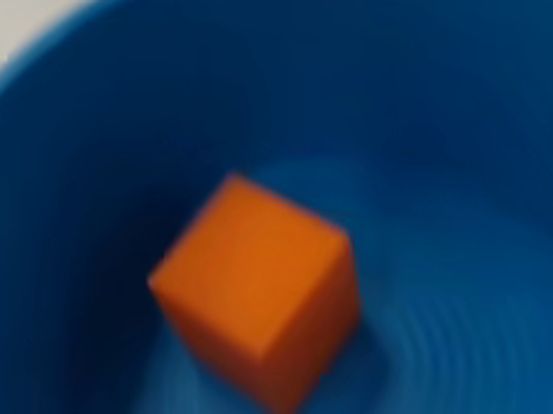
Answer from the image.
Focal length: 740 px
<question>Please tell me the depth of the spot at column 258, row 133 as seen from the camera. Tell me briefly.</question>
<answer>About 24cm.</answer>
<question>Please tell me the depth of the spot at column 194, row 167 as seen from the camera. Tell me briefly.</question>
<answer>About 24cm.</answer>
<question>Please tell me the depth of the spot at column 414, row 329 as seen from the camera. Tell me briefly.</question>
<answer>About 22cm.</answer>
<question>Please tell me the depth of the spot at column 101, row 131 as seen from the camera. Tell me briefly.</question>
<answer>About 22cm.</answer>
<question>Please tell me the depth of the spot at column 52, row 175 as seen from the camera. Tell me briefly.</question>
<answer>About 21cm.</answer>
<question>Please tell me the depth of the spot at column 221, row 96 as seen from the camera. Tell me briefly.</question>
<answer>About 23cm.</answer>
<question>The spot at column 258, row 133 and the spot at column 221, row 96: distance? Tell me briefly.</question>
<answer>2cm or so.</answer>
